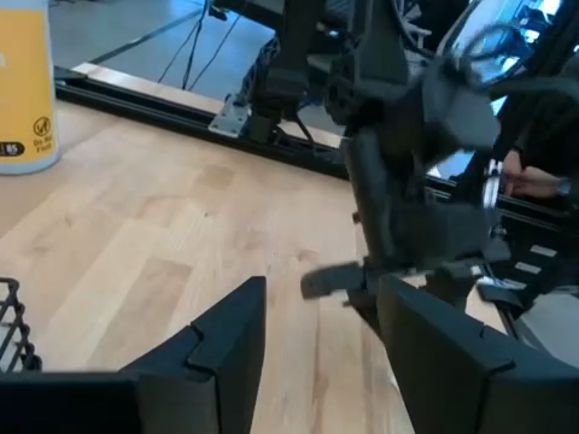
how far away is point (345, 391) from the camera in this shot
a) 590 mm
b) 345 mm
b
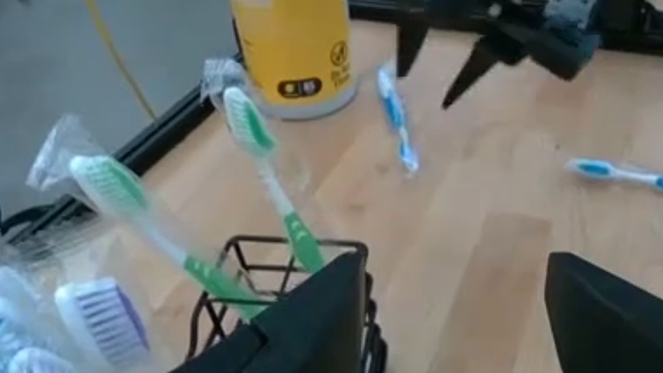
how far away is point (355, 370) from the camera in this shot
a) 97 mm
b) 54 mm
a
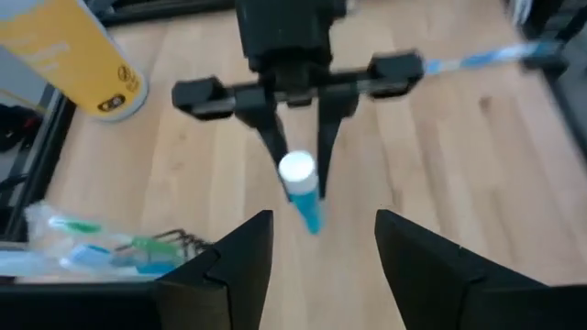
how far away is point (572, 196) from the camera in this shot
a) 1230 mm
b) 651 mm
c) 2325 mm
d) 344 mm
d
